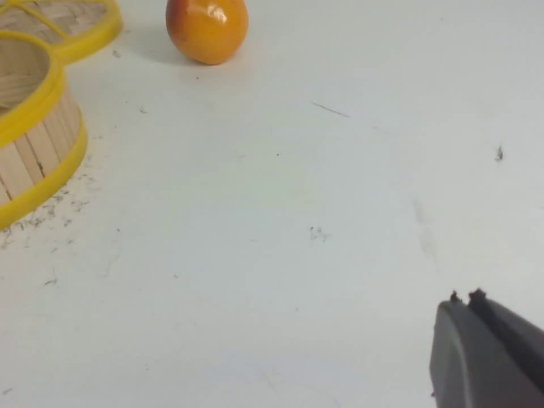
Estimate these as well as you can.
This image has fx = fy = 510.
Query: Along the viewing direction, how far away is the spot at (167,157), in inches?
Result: About 15.5in
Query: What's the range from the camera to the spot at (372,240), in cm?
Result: About 31.3cm
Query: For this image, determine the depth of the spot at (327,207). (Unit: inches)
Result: About 13.3in
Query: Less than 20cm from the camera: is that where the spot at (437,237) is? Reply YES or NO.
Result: NO
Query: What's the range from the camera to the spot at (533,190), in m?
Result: About 0.340m
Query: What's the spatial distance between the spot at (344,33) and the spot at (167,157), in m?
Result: About 0.260m
